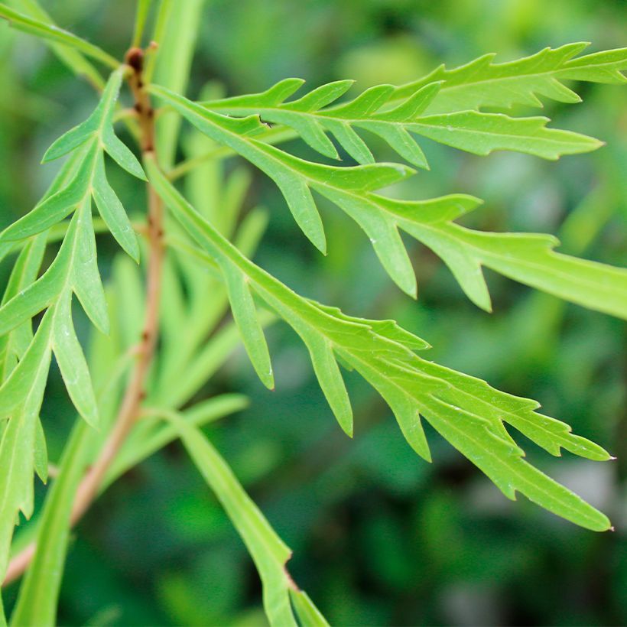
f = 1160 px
### How far into the scene is the spot at pixel 416,388, counting from the camera?
a: 38 centimetres b: 18 centimetres
b

### what depth is the spot at pixel 32,258 at
a: 10 centimetres b: 19 centimetres
b

### Where along the depth axis is the spot at pixel 472,253, counting from the camera?
a: 11 centimetres b: 29 centimetres c: 47 centimetres d: 17 centimetres
d

### Tell me the distance from the viewpoint to the narrow leaf segment at 410,380.
a: 18 centimetres b: 37 centimetres
a

### Judging from the image, how far is the spot at pixel 32,258 from the narrow leaf segment at 410,380?
a: 7 centimetres b: 14 centimetres
a

### what is distance of the spot at pixel 118,225 to the camera
a: 18 centimetres b: 12 centimetres
a

### How far is the spot at pixel 472,253 away from the spot at pixel 416,388, in cm? No need to be exact.
2 centimetres

